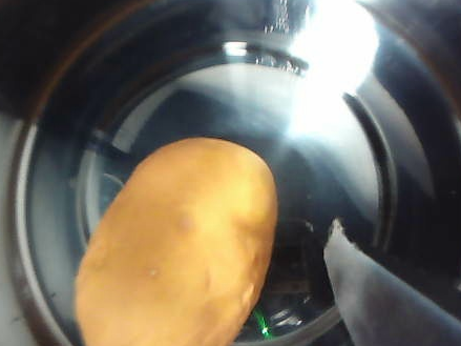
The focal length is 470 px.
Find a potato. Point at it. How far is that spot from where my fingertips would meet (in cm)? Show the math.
Where the fingertips would meet: pixel (162, 238), depth ≈ 13.4 cm
Potato: pixel (181, 253), depth ≈ 13.8 cm
Forward = object depth - fingertip depth = 13.8 - 13.4 = 0.4 cm
Right of the fingertips ≈ 0.5 cm
Down from the fingertips ≈ 0.5 cm
Total distance = √(forward² + right² + down²) = √(0.4² + 0.5² + 0.5²) = 0.8 cm
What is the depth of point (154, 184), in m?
0.147
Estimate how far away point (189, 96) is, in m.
0.228
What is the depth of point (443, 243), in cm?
16.8
